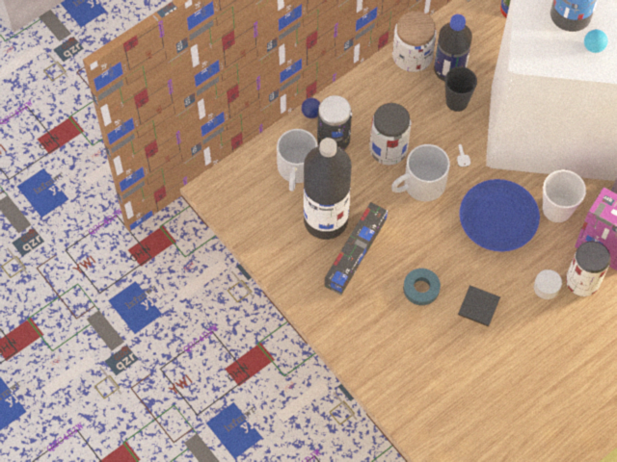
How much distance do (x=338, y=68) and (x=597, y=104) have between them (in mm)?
1142

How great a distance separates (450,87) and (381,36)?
77.4 centimetres

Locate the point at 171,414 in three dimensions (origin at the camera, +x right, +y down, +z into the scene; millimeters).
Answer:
(-318, 425, 3529)

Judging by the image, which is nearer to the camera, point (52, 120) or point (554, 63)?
point (554, 63)

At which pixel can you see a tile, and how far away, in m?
(479,305), 2.914 m

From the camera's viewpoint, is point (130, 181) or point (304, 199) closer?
point (304, 199)

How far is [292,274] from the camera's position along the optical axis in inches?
116.13

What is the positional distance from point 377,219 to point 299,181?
187mm

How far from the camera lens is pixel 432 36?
3046 millimetres

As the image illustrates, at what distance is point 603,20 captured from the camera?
2.757m

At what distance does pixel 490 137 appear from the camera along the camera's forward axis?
300.8 cm

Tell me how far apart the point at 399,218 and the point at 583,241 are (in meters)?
0.359

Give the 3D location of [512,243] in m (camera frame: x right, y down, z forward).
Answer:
(0.397, 0.023, 2.965)

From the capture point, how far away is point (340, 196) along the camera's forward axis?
282.4cm

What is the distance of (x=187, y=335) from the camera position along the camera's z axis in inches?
142.12

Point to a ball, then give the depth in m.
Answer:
[310, 108], 3.058 m

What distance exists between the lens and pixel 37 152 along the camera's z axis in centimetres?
381.2

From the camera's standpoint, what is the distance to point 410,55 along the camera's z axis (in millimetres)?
3076
